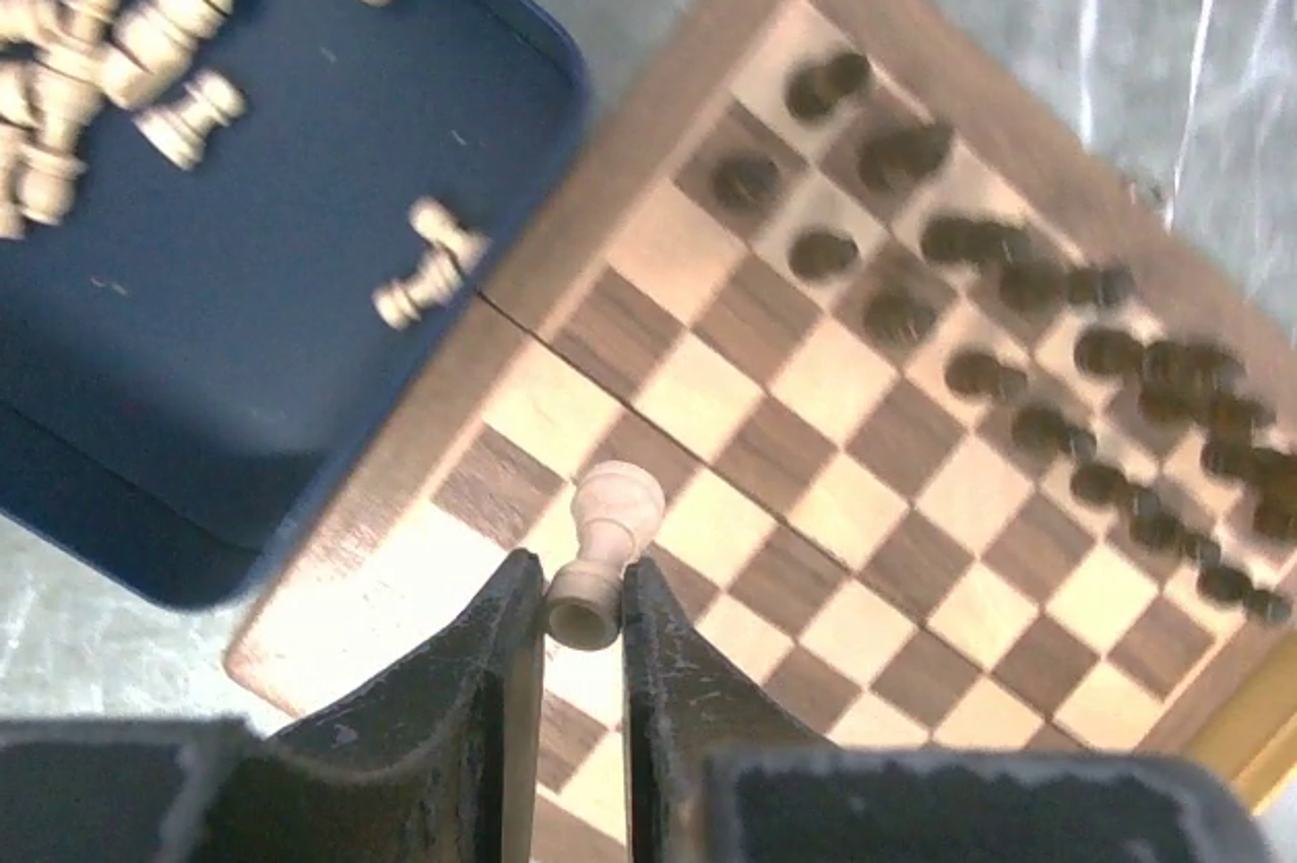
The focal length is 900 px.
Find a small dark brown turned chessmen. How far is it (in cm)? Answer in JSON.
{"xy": [837, 79], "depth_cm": 24.1}
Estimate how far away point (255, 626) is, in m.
0.274
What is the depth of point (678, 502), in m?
0.276
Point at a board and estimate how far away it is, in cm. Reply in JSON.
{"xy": [940, 605], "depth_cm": 29.2}
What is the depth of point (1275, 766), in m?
0.286
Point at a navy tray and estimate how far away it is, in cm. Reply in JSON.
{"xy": [137, 370], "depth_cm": 27.5}
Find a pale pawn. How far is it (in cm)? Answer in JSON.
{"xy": [180, 122], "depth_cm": 25.1}
